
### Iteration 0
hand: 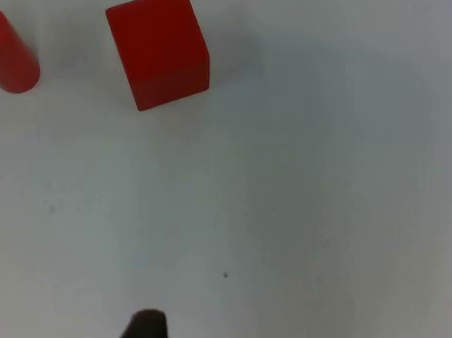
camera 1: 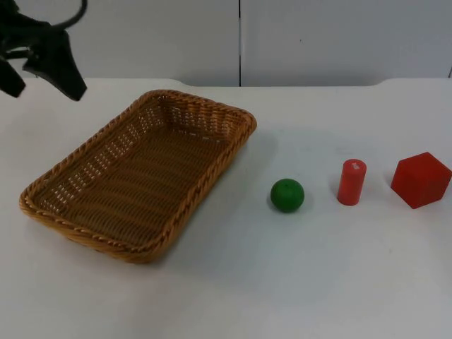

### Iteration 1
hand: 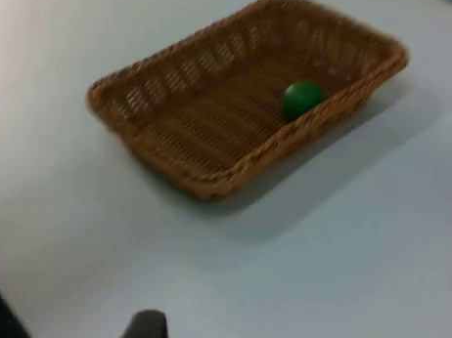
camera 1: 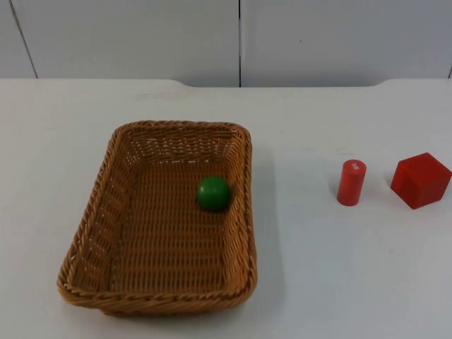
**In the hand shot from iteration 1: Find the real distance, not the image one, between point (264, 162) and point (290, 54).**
23.7 cm

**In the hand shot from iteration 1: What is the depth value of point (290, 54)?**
71.7 cm

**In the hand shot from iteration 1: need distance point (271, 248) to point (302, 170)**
10.5 cm

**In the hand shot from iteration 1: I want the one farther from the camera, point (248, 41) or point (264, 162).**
Point (248, 41)

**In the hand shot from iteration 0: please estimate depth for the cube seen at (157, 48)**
33.8 cm

